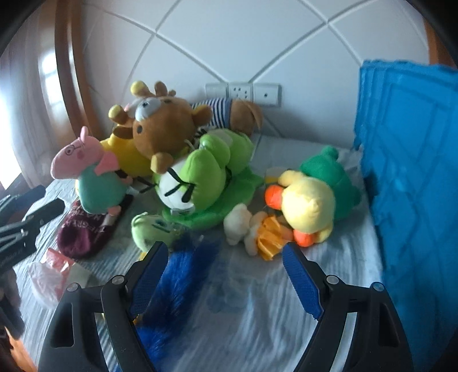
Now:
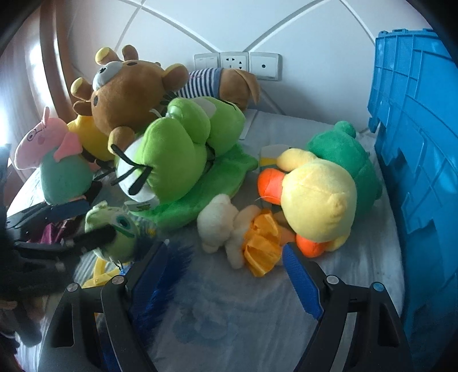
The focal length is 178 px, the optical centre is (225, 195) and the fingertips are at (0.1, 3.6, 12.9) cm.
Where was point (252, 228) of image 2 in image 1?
[262, 226]
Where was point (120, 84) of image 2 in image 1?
[162, 119]
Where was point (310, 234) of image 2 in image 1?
[302, 228]
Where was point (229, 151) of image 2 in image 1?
[242, 172]
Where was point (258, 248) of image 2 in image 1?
[267, 239]
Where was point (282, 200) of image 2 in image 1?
[282, 206]
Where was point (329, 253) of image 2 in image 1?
[318, 244]
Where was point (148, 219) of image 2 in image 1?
[181, 223]
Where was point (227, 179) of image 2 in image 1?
[242, 193]
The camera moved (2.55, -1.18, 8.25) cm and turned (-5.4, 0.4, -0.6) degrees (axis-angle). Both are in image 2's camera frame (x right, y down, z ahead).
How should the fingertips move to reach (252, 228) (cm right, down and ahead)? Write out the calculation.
Match in image 1: (262, 226)
Lens distortion: small
Corrected for the turn = (262, 226) rotated by (5.4, -0.4, 0.6) degrees = (260, 209)
Parallax in y = 209 − 228 = -19 px
Pixels from centre = 209 − 195 = 14 px
Depth = (focal length × move down − pixels from centre × move ahead) / parallax = (178 × (-1.18) − 14 × 8.25) / (-19) = (-210.04 − 115.5) / (-19) = -325.54 / (-19) = 17.1 cm
Right of the camera = (x − centre x) × depth / focal length = (252 − 225) × 17.1 / 178 = 2.6 cm
Down from the camera = (y − centre y) × depth / focal length = (228 − 195) × 17.1 / 178 = 3.2 cm
Offset = (right, down, depth) − fingertips = (2.6, 3.2, 17.1) − (0.1, 3.6, 12.9) = (2.5, -0.4, 4.2) cm
Is that point where the fingertips would close? no
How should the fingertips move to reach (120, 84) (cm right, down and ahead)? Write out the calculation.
Match in image 1: (162, 119)
Lens distortion: too large to triangulate
Estimated depth ≈ 15.2 cm
Right of the camera ≈ -12.4 cm
Down from the camera ≈ -13.1 cm
Offset = (right, down, depth) − fingertips = (-12.4, -13.1, 15.2) − (0.1, 3.6, 12.9) = (-12.5, -16.7, 2.3) cm
Is that point where the fingertips would close? no
